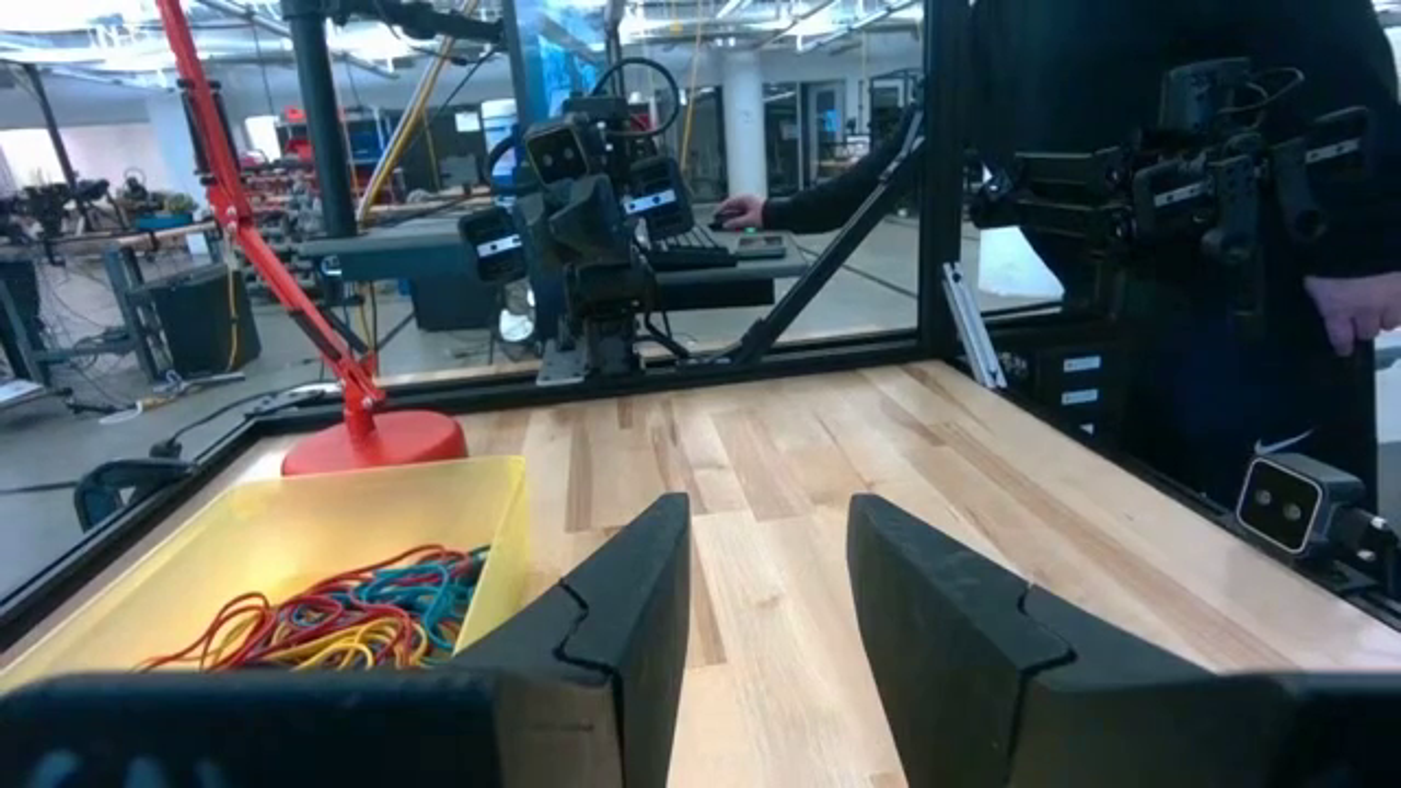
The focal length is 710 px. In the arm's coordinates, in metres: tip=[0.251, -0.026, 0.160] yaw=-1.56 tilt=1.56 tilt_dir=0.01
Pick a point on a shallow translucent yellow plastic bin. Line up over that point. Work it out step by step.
Shallow translucent yellow plastic bin: at (285, 532)
Spot straight below the gripper: below the picture
Error right in the picture ≈ -0.247 m
Error up in the picture ≈ 0.239 m
Picture right, in the arm's axes = (cos(yaw), sin(yaw)) = (cos(-1.56), sin(-1.56)) = (0.011, -1.000)
Picture up, in the arm's axes = (-sin(yaw), cos(yaw)) = (1.000, 0.011)
Move = error right × picture right + error up × picture up = -0.247 × (0.011, -1.000) + 0.239 × (1.000, 0.011) = (0.236, 0.250) m
New position = tip + move = (0.251, -0.026) + (0.236, 0.250) = (0.487, 0.224) m
Length of the move = √(0.236² + 0.250²) = 0.344 m
Already lined up (within 0.02 m)? 0.344 ≥ 0.02, so no
